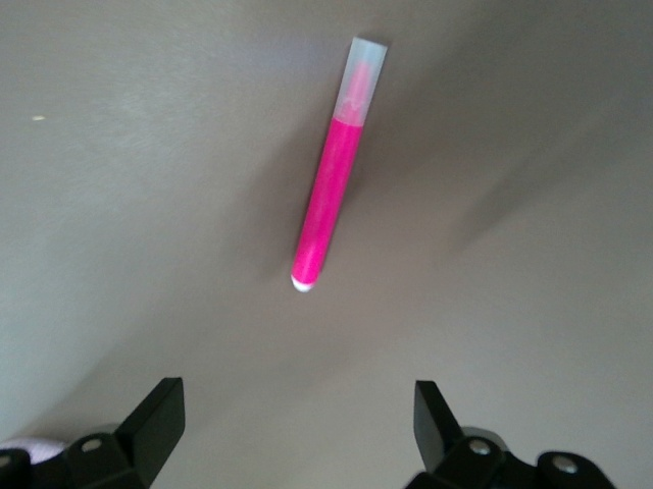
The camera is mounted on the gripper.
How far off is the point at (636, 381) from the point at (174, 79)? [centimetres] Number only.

37.1

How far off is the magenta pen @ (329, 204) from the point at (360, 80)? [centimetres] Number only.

6.2

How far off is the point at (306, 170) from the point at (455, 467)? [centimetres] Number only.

15.0

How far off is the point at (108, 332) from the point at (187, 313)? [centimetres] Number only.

5.5

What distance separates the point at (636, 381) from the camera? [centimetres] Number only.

29.6

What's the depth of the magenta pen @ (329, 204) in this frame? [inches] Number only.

8.2

